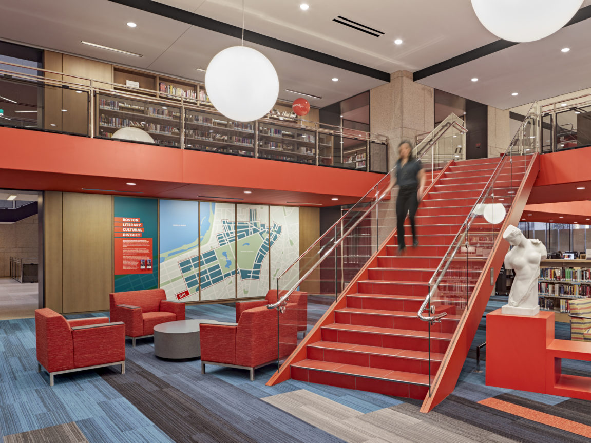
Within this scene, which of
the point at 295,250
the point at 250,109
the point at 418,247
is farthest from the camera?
the point at 295,250

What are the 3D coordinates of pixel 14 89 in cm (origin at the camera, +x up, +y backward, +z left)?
(212, -726, 450)

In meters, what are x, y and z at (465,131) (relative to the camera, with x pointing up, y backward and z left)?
(2.59, -12.35, -4.89)

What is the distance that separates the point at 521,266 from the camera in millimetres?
5304

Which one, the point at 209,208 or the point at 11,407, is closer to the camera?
the point at 11,407

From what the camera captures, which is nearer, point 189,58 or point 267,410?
point 267,410

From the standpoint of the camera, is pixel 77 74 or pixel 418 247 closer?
pixel 418 247

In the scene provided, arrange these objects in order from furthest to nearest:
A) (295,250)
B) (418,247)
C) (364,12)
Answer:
1. (295,250)
2. (364,12)
3. (418,247)

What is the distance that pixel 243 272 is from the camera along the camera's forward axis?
13.1 m

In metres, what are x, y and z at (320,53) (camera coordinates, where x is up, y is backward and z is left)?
(4.33, -11.26, -0.64)

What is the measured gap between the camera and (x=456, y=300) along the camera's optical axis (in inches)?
209

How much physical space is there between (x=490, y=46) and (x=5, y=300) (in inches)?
602

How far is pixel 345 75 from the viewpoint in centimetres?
1220

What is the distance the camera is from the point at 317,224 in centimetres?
1472

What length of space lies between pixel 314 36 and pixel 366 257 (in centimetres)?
576

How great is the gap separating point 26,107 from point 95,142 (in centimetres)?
111

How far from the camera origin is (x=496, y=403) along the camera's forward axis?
4.51m

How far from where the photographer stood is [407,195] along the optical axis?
5.76 metres

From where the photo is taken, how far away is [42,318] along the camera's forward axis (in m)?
5.61

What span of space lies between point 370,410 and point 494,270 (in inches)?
122

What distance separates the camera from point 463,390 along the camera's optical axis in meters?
4.96

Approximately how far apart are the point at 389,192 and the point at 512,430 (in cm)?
467

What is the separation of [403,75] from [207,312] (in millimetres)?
8362
